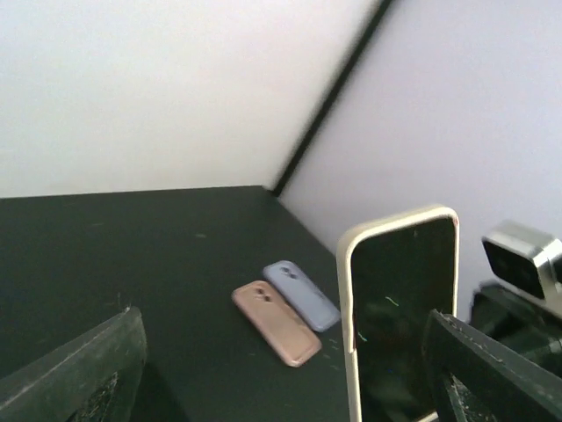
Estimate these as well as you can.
Judging from the image, how far is the lavender case @ 303,294 from the pink case @ 277,323 (centimeters)? Number only.
=> 10.3
Work out how much farther the pink case @ 277,323 lies from the camera than the point at 85,347 does. In centimeters, please. Number only.
=> 49.4
Range to the point at 349,102 (centimeters)? Number only.
=> 84.2
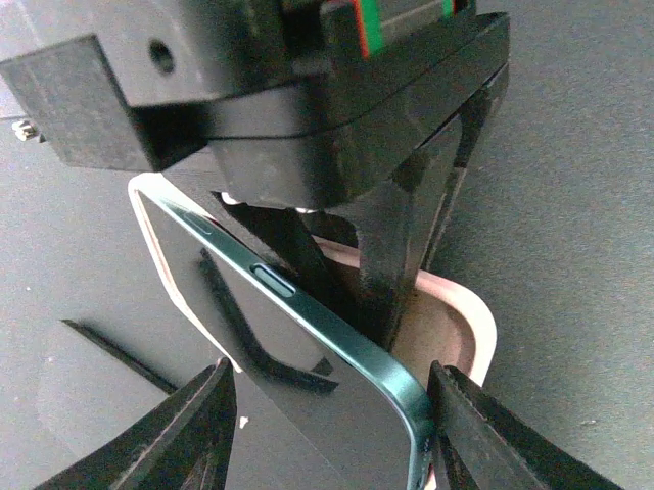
Judging from the image, how far is the phone @ 306,347 from the pink case @ 466,327 (centimeters)? Number only.
=> 3.9
Range to the phone @ 306,347 (centimeters)? Number only.
=> 9.5
